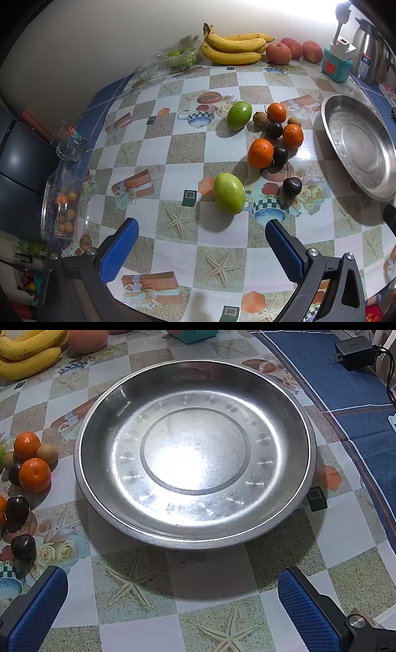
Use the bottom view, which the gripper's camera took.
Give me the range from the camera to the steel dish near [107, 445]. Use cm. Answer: Close to 24.9 centimeters.
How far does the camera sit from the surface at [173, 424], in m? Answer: Looks like 0.270 meters.
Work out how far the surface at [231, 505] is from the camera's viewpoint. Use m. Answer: 0.222 meters from the camera.
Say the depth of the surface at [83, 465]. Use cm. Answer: It's about 21.0 centimeters away.
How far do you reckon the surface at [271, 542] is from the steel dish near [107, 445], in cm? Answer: I get 18.8 centimeters.
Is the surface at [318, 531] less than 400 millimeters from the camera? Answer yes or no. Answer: yes
